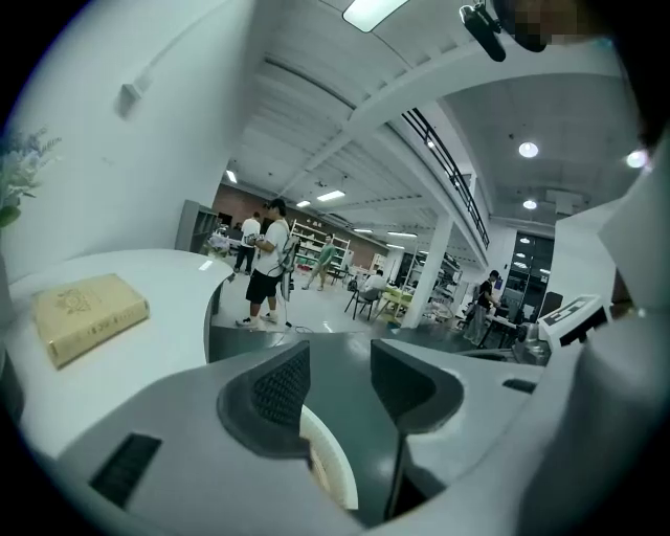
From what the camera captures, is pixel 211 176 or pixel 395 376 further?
pixel 211 176

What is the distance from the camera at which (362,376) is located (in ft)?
4.152

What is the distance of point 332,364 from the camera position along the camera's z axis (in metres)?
1.317

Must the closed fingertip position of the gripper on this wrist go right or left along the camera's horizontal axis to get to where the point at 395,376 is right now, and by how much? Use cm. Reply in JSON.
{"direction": "right", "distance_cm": 1.9}

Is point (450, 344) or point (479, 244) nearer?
point (450, 344)

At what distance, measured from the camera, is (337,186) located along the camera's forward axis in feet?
12.315

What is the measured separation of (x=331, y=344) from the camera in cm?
164.8

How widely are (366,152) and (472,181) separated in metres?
4.172

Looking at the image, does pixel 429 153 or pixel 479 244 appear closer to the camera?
pixel 429 153

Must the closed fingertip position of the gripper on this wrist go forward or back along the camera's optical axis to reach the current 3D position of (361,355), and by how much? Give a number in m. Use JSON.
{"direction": "forward", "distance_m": 1.499}

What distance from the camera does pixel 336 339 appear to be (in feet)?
5.859

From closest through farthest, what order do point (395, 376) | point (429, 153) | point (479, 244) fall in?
point (395, 376) → point (429, 153) → point (479, 244)

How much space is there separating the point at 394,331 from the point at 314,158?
338.7cm

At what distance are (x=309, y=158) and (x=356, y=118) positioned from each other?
172.7 centimetres

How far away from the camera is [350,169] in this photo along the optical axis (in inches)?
109.08

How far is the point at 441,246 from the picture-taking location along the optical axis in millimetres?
2729

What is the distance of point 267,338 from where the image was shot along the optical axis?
134.6 centimetres

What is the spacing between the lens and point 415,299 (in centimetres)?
293.3

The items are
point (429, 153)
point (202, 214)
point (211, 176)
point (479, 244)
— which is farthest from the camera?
point (479, 244)

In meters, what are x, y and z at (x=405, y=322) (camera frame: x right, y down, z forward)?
(1.395, 1.191, 2.977)

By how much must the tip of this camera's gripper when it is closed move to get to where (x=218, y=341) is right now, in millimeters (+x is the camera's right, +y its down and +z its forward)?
(-980, 575, 920)

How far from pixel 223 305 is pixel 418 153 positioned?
3.493 meters

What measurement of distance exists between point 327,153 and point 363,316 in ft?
10.682

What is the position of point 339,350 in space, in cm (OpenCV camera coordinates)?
(2.3, 92.7, 158.8)

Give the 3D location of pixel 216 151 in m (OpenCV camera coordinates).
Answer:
(-1.192, -1.120, 1.114)

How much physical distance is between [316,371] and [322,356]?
0.228m

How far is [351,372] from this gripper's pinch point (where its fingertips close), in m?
1.509
